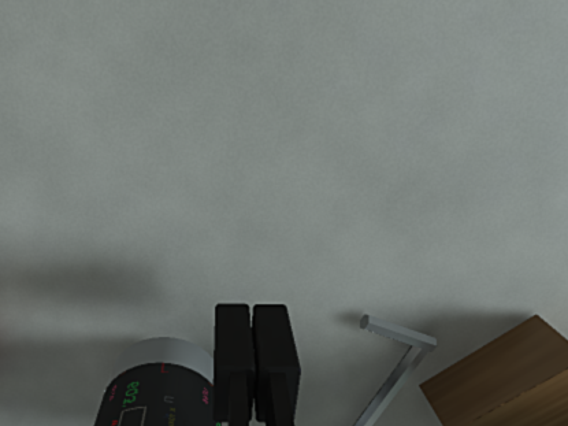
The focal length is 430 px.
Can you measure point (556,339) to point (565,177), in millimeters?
58

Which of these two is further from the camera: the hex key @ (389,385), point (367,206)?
hex key @ (389,385)

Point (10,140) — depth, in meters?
0.12

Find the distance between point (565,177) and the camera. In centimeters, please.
16

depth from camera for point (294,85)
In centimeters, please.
13

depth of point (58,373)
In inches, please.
6

